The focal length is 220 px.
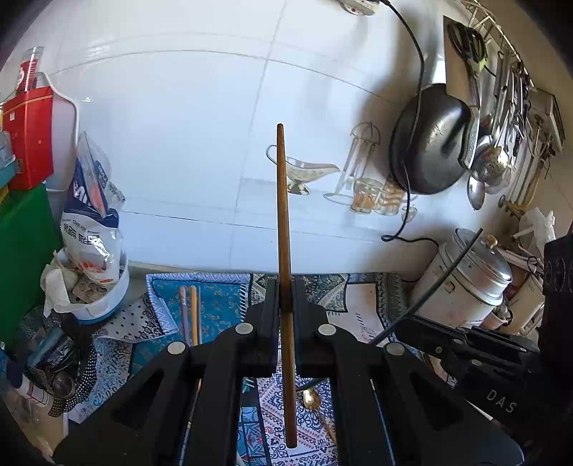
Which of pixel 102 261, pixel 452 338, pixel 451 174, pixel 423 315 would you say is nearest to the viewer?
pixel 452 338

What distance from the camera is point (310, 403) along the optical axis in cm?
29.4

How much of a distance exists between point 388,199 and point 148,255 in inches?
20.74

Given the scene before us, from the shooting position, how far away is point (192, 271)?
1.464ft

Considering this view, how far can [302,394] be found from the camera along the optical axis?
311 millimetres

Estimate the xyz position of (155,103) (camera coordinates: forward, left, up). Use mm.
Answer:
(255, 203, 197)

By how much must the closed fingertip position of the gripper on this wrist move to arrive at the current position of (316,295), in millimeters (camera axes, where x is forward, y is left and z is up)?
(392, -73, -123)

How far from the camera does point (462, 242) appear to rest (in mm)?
405

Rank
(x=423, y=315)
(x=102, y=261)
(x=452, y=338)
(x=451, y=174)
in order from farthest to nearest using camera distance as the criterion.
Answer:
(x=423, y=315)
(x=451, y=174)
(x=102, y=261)
(x=452, y=338)

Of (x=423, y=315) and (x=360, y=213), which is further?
(x=423, y=315)

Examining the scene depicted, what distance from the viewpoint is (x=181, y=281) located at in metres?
0.43

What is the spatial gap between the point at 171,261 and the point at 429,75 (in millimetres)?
650

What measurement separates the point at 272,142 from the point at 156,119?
0.642 ft

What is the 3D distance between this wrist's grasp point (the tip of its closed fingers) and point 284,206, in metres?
0.05

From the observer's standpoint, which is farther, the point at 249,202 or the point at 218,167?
the point at 249,202

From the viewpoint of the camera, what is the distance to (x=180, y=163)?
12.60 inches

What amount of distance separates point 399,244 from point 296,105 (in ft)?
1.35

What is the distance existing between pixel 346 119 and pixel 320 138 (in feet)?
0.19

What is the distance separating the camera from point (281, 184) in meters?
0.14

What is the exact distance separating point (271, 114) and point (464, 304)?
0.57 meters

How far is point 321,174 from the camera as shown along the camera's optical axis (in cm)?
37.6

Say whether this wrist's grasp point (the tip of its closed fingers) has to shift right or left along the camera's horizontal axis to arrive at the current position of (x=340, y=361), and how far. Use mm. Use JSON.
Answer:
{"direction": "right", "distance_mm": 18}

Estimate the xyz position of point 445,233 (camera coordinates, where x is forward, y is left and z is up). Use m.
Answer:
(0.525, -0.464, -0.008)

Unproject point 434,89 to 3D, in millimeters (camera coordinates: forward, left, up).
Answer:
(244, -243, 233)

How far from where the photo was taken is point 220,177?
348 mm

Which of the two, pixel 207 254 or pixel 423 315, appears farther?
pixel 423 315

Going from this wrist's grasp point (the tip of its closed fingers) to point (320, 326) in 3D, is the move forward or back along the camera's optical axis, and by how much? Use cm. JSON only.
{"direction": "back", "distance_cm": 5.1}
